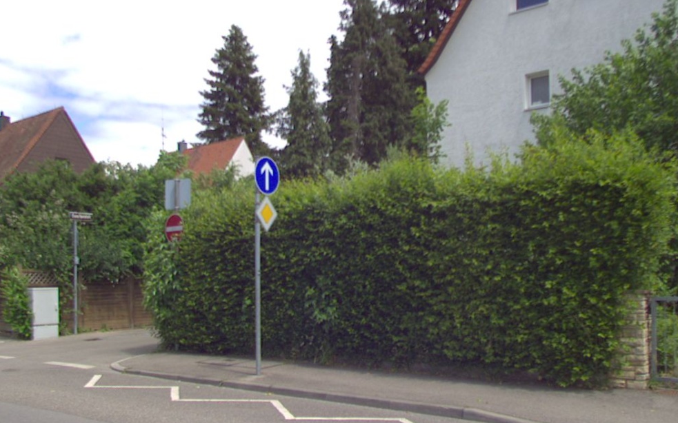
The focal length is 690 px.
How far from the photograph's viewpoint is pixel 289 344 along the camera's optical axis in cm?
1203

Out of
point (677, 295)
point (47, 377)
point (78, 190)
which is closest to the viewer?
point (677, 295)

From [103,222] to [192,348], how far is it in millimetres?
9337

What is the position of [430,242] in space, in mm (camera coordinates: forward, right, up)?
(10317, 1350, -450)

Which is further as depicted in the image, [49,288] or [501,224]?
[49,288]

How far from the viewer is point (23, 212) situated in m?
20.1

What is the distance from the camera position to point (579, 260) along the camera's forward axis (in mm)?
9188

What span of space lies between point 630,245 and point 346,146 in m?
24.1

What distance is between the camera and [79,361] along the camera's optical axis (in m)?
14.4

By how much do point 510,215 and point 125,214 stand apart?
1476cm

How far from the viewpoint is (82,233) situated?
68.4 ft

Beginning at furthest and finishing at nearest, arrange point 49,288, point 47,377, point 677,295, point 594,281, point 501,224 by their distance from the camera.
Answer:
point 49,288, point 47,377, point 677,295, point 501,224, point 594,281

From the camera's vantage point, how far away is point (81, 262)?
19.5 meters

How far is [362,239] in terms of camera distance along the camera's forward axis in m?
10.8

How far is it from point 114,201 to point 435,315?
1469cm

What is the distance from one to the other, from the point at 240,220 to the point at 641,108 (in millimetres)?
7423

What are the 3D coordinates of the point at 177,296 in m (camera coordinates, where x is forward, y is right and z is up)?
(13.43, -3.22, -1.64)

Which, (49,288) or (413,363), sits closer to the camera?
(413,363)

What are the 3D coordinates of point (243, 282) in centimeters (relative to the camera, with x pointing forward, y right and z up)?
(1254, -177, -128)

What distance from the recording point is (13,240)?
1931cm

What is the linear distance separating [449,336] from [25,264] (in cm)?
1342

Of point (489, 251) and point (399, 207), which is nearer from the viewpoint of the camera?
point (489, 251)

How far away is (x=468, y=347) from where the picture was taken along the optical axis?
393 inches
